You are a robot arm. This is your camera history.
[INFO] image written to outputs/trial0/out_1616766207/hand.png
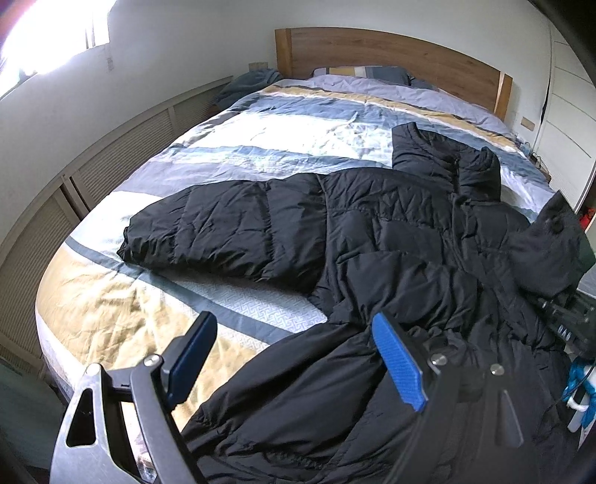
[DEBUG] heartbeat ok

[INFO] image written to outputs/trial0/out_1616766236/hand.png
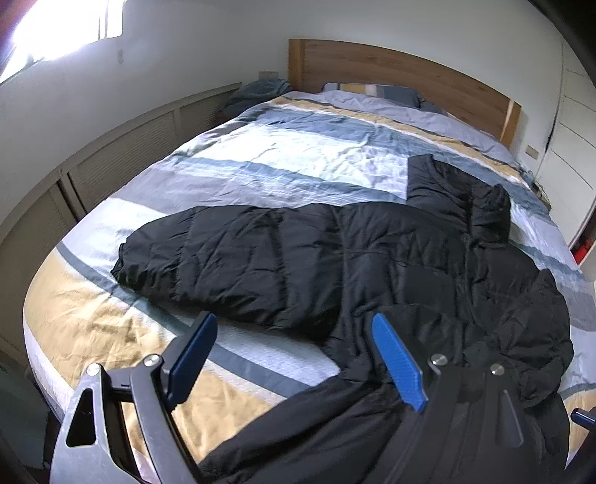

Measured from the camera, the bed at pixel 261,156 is 58.9 cm away.
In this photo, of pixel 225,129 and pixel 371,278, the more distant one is pixel 225,129.
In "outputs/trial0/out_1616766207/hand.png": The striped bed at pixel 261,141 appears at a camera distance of 59.2 cm.
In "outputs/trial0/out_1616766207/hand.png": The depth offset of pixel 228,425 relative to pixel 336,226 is -14.7 cm.
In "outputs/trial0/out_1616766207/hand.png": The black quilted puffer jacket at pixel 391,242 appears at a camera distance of 28.1 cm.
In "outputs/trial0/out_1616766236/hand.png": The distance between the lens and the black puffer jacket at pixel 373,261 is 28.9 cm.
